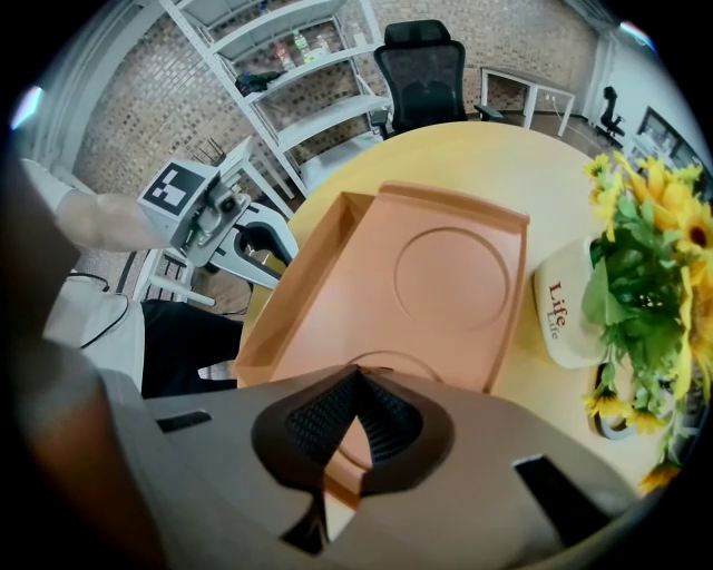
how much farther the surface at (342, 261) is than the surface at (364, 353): 1.3 in
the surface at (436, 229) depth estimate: 4.5 in
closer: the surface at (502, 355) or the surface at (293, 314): the surface at (502, 355)
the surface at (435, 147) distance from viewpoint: 9.9 in
